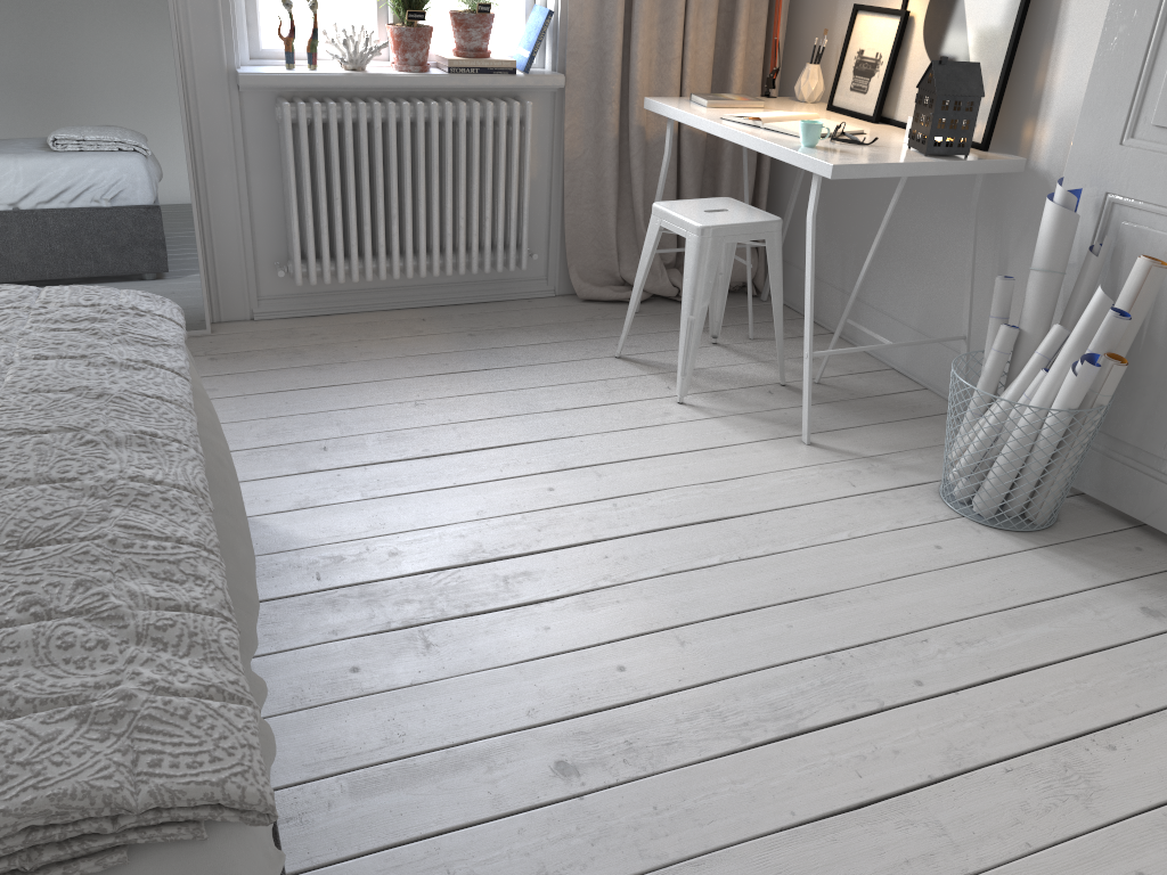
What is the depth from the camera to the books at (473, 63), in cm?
343.5
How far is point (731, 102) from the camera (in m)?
3.369
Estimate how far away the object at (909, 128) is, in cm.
286.8
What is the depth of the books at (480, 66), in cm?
345.2
